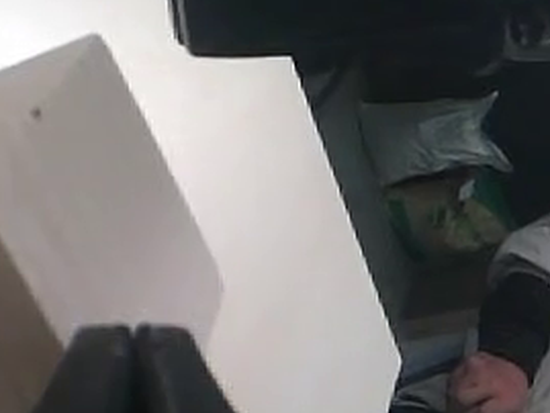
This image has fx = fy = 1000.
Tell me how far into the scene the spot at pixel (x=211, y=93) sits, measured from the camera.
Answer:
It's about 67.5 centimeters away.
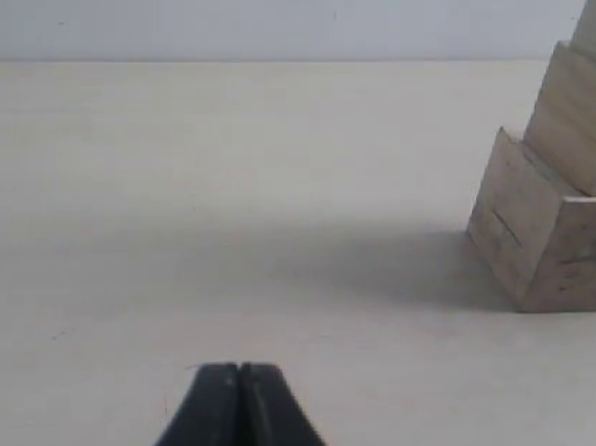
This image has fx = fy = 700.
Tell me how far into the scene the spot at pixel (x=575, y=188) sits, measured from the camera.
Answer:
It's about 39.0 centimeters away.
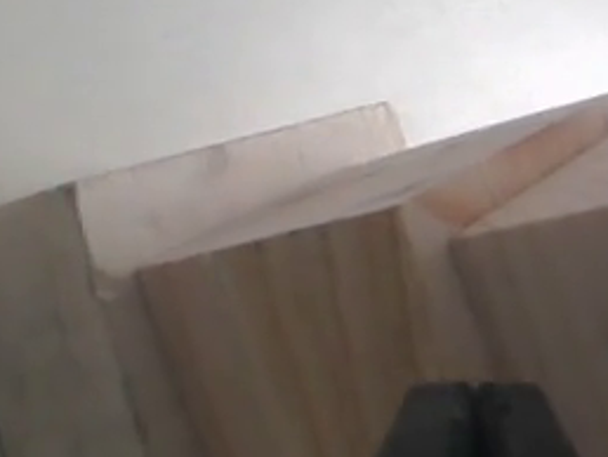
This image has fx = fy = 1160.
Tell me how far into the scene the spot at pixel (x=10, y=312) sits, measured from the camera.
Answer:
It's about 21.1 centimeters away.
